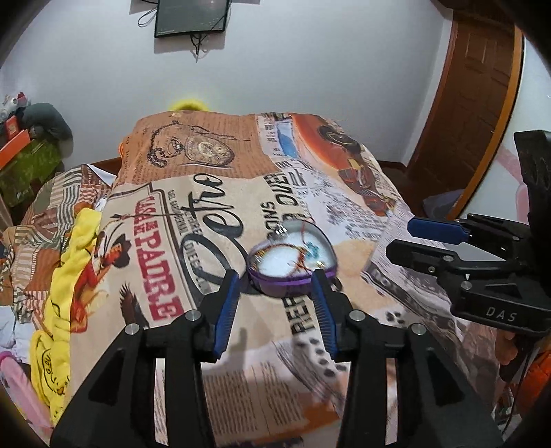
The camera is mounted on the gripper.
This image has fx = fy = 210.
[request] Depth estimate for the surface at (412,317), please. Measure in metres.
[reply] 0.200 m.
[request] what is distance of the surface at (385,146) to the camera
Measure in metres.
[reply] 1.782 m.
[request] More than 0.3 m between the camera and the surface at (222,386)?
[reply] No.
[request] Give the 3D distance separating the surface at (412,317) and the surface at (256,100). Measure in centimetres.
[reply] 137.8 cm.
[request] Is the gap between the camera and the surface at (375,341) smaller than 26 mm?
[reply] No.
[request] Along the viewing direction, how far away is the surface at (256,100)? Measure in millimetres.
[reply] 1202 mm.
